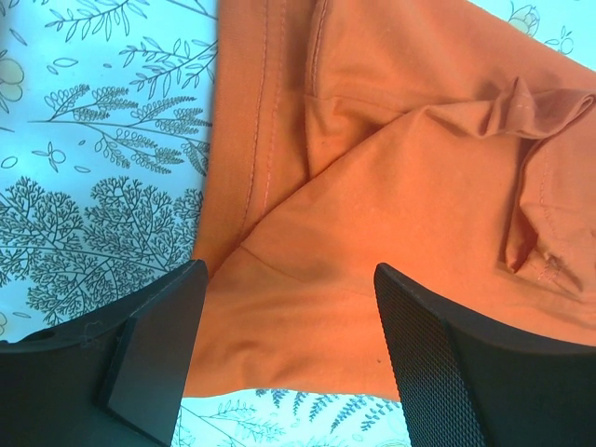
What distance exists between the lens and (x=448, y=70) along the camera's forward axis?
0.168 meters

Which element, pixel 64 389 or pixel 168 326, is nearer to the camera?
pixel 64 389

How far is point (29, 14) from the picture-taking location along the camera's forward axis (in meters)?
0.143

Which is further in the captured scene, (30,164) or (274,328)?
(274,328)

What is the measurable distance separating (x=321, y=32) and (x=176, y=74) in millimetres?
65

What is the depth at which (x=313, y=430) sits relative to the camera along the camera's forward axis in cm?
23.1

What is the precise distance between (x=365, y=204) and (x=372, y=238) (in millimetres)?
21

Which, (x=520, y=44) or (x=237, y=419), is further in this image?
(x=237, y=419)

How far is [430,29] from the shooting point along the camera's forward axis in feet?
0.537

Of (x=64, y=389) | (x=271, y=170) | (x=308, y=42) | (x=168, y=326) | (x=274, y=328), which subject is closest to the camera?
(x=64, y=389)

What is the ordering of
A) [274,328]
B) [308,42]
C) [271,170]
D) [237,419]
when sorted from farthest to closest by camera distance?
[237,419]
[274,328]
[271,170]
[308,42]

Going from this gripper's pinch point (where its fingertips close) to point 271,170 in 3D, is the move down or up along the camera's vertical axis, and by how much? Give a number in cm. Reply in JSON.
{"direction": "up", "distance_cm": 4.5}

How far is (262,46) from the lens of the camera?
0.159 meters

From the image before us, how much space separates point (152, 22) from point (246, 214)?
3.60 inches

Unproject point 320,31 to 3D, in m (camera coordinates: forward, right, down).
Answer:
(0.148, 0.012, -0.080)

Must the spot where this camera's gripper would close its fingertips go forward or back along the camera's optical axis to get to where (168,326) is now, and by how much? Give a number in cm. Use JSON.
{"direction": "back", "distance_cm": 4.2}

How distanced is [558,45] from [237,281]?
20.4cm

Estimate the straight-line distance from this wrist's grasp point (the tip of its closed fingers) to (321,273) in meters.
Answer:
0.042

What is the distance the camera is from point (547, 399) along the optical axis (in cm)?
5.2

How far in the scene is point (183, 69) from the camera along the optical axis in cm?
15.9

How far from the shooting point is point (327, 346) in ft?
0.672

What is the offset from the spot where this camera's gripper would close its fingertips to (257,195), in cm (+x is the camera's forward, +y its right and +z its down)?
(2.7, -1.5, -3.3)

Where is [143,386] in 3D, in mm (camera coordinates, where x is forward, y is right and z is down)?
(91, -37, 40)

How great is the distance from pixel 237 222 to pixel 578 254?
18.2 centimetres

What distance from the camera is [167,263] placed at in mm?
182

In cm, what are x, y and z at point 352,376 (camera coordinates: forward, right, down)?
(21.2, 3.6, 8.7)

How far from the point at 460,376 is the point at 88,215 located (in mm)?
164
